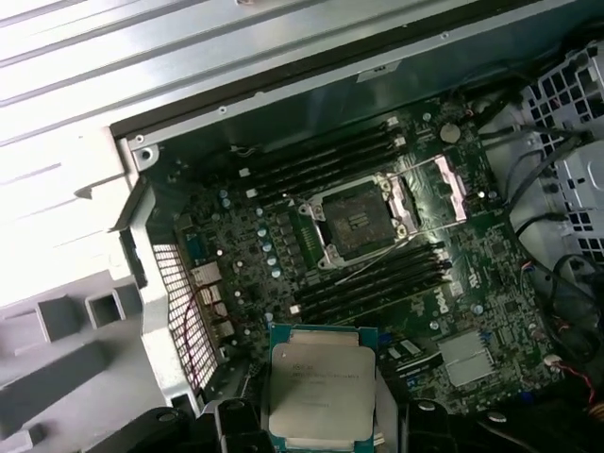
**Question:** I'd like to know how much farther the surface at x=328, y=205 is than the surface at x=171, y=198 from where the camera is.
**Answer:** Roughly 90 millimeters.

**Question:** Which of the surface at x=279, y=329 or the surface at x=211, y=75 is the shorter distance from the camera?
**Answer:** The surface at x=279, y=329.

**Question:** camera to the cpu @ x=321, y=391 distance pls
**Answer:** Roughly 151 millimeters.

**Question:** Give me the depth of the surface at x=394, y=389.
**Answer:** Roughly 127 millimeters.

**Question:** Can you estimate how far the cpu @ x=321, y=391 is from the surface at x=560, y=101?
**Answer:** Roughly 349 millimeters.

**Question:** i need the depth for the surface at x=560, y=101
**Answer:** Roughly 339 millimeters.

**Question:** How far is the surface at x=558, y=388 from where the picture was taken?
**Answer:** Roughly 357 millimeters.

